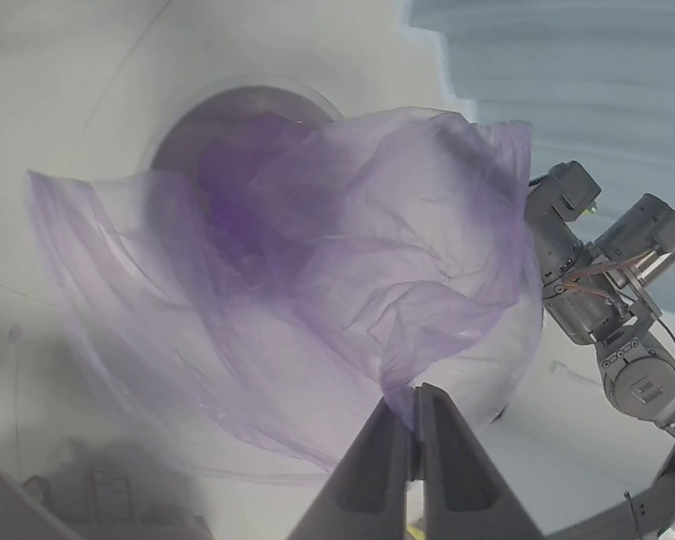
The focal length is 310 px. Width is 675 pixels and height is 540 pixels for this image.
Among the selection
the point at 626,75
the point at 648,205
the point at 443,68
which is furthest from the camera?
the point at 443,68

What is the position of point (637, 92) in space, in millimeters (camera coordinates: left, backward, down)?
(-538, -328, -323)

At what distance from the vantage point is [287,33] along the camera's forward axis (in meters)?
0.42

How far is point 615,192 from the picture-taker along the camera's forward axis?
0.66m

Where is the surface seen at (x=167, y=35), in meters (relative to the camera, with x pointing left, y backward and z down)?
(0.255, -0.334, -0.310)

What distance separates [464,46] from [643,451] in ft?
7.92

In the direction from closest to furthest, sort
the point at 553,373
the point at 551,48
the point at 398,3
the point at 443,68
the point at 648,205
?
the point at 648,205, the point at 551,48, the point at 398,3, the point at 443,68, the point at 553,373

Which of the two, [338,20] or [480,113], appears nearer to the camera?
[338,20]

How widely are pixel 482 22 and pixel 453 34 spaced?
129 mm

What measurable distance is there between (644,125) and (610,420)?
76.00 inches

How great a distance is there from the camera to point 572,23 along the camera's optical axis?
13.77 inches

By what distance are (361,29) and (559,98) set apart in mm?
440

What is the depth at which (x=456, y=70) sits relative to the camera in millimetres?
619

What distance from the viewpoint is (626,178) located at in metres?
0.59

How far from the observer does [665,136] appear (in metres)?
0.38

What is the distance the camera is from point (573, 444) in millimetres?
1503

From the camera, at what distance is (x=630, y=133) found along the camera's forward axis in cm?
44.3

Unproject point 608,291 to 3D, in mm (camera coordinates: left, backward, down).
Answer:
(-202, -175, 22)

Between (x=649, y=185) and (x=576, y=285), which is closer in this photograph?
(x=576, y=285)

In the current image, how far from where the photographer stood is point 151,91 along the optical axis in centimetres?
35.7

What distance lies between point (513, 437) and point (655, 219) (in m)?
2.05

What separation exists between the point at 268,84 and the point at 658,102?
0.65 meters

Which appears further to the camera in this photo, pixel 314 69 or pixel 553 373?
pixel 553 373
